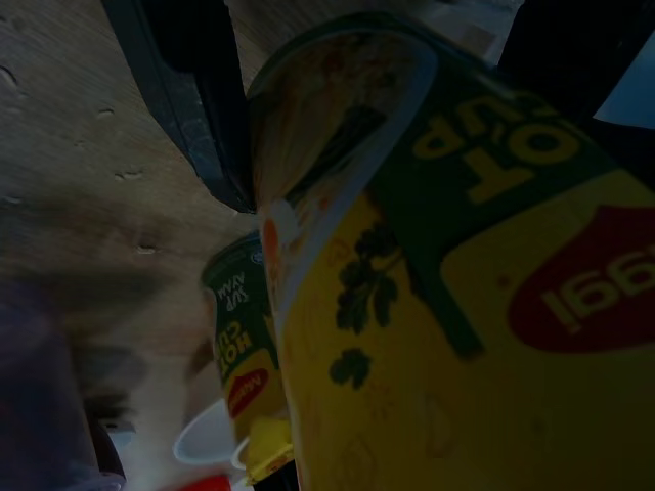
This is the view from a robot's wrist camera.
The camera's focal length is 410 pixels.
more remote of the cup wall at x=461, y=308 and pixel x=57, y=352: pixel x=57, y=352
3D dist pixel x=401, y=354 to the cup wall at x=461, y=308 (millimeters): 9
pixel x=444, y=397 distance from lens (millimeters): 47
viewer distance to pixel x=62, y=61 (millimeters): 132
